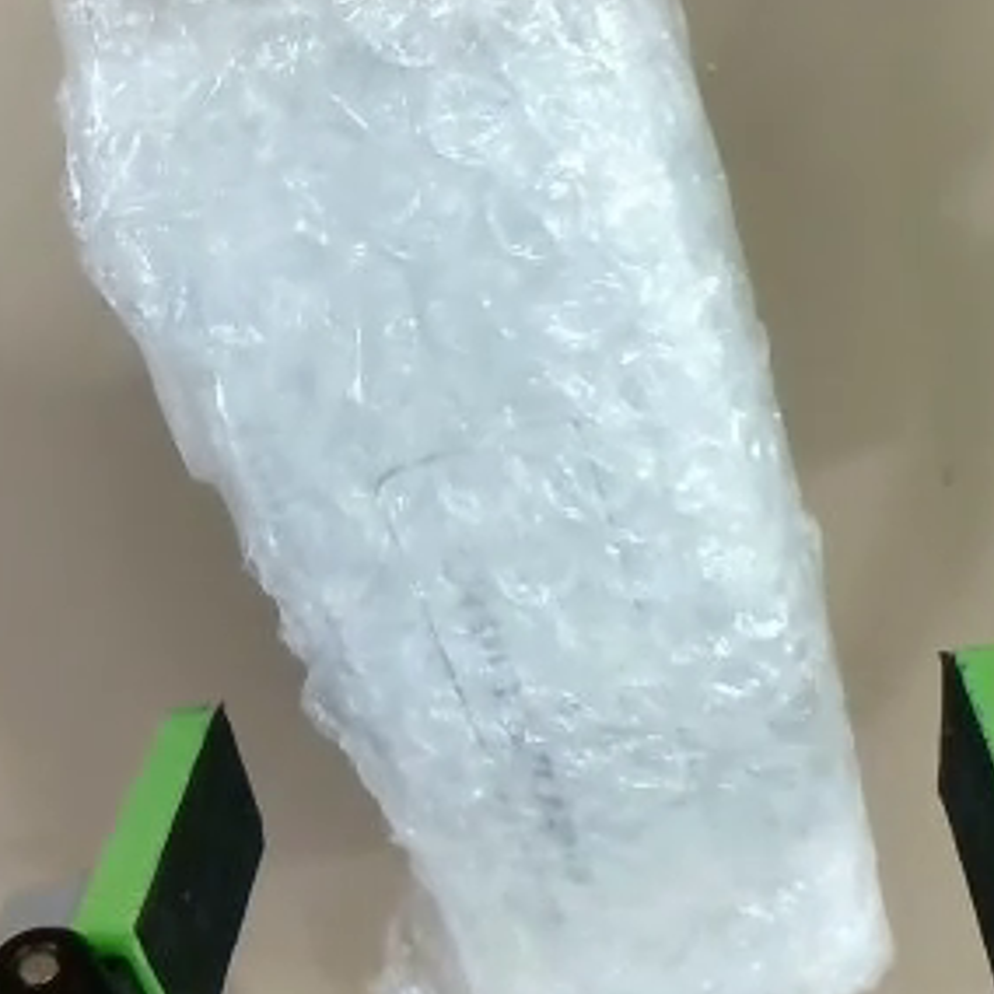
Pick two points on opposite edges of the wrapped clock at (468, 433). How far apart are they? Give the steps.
Physical size ~ 5.3 cm
Endpoints: (223, 496), (769, 357)
Apparent size = sqrt((769 - 223)**2 + (496 - 357)**2) = 563 px
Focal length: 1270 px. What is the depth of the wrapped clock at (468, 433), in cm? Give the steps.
Distance = focal length * physical size / apparent size = 1270 * 5.3 / 563 = 12.0 cm
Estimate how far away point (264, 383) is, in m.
0.110
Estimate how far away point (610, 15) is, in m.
0.103
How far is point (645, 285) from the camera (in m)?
0.110
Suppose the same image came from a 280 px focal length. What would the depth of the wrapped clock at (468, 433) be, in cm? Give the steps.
Distance = focal length * physical size / apparent size = 280 * 5.3 / 563 = 2.6 cm
